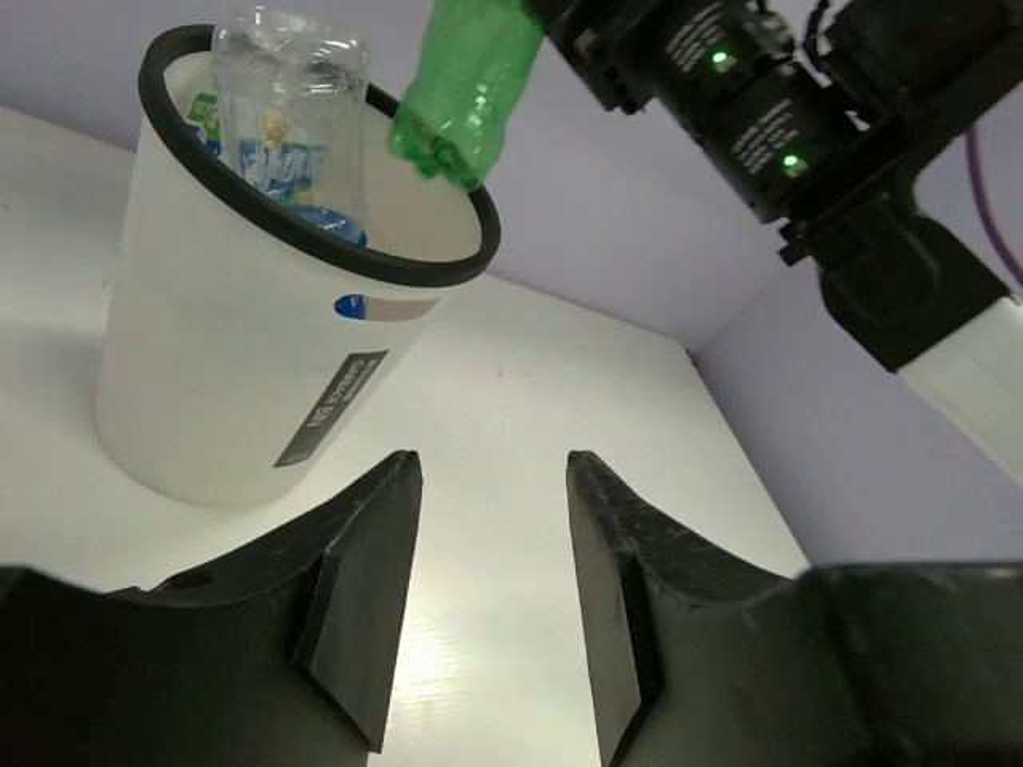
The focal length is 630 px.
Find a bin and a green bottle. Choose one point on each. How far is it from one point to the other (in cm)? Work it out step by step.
Bin: at (210, 385), depth ≈ 33.8 cm
Green bottle: at (467, 88), depth ≈ 32.0 cm
Gap across the image ≈ 20.8 cm
Depth gap = 33.8 - 32.0 = 1.8 cm
Total distance = √(gap across the image² + depth gap²) = √(20.8² + 1.8²) = 20.9 cm
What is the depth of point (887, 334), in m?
0.281
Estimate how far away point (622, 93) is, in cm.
32.4
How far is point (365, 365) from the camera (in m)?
0.349
